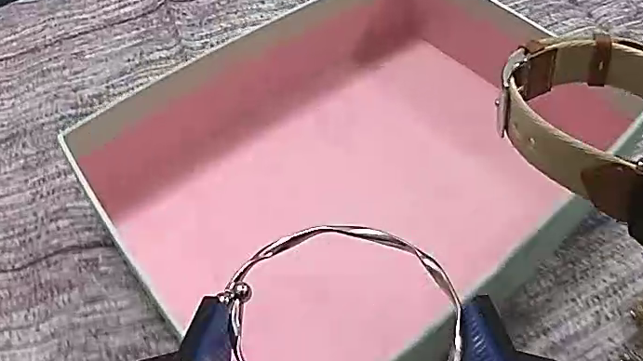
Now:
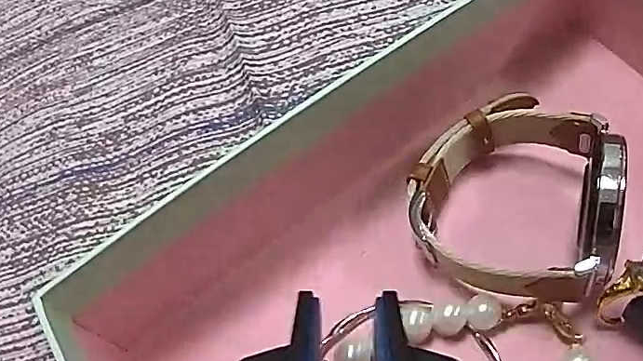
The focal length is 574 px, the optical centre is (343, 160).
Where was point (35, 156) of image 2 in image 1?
[43, 108]
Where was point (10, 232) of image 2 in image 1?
[23, 150]
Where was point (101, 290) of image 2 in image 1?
[96, 143]
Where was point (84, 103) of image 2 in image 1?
[78, 79]
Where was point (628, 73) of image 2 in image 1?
[441, 58]
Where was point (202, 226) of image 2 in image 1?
[157, 113]
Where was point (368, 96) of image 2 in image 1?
[256, 50]
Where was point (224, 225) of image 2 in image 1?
[170, 117]
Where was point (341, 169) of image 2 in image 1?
[240, 97]
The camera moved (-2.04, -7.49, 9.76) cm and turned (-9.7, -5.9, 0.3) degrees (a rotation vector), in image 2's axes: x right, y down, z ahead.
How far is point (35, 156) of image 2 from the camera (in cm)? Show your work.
In image 1: (43, 108)
Lens distortion: too large to triangulate
Depth by eye ~ 19.3 cm
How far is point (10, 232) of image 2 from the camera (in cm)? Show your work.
In image 1: (23, 150)
Lens distortion: too large to triangulate
Depth by eye ~ 17.6 cm
